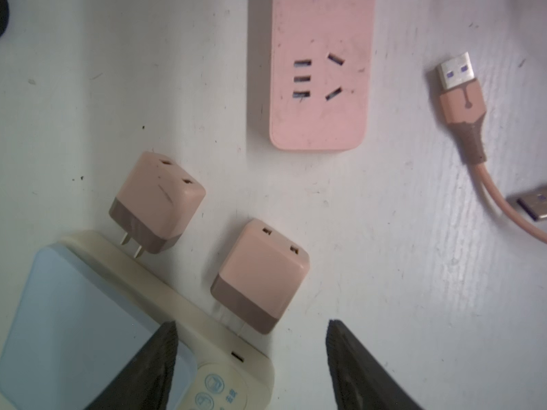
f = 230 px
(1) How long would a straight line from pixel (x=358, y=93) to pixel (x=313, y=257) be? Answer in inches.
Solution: 3.4 in.
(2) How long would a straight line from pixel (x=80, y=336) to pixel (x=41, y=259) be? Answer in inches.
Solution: 2.1 in.
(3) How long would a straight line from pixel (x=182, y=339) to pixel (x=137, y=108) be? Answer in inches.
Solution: 5.7 in.
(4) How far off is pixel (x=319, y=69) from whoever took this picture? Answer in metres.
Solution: 0.106 m.
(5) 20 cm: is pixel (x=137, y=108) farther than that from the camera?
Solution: Nope.
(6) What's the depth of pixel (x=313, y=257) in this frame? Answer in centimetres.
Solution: 14.4 cm.
